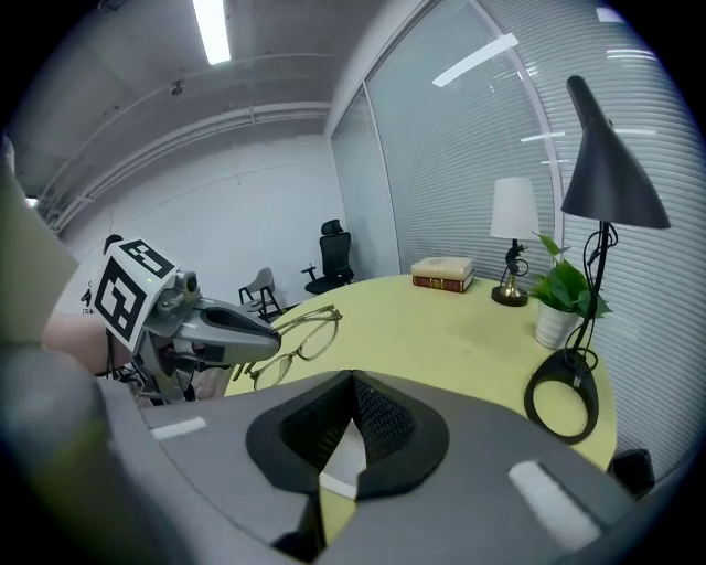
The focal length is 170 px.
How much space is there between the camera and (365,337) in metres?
0.436

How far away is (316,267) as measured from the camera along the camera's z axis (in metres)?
2.298

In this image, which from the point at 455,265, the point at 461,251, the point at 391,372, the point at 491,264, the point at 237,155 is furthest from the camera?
the point at 237,155

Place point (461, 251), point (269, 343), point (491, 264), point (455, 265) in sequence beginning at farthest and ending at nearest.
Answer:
point (461, 251) → point (491, 264) → point (455, 265) → point (269, 343)

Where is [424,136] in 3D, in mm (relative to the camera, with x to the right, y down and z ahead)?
(433, -896, 757)

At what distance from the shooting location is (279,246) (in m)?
2.252

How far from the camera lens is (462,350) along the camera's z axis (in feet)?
1.025

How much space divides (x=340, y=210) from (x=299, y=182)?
0.731 meters

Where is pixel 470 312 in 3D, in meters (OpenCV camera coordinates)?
(0.354, 0.084, 0.433)

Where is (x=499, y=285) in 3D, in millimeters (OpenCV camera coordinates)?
(598, 2, 548)

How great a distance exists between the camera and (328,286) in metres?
1.996

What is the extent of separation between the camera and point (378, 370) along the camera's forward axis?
318mm

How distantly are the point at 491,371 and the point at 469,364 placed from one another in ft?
0.149

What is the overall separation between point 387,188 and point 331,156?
161.2 cm

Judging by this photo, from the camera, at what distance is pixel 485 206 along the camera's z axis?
618mm

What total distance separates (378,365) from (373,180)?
158.1cm

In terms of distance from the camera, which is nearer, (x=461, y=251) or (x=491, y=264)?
(x=491, y=264)

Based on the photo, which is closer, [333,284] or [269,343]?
[269,343]

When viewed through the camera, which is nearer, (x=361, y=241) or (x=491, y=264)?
(x=491, y=264)

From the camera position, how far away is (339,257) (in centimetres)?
220.9

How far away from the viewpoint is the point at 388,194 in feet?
4.187

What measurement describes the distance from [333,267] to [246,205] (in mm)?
1538

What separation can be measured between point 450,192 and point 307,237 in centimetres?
199.2
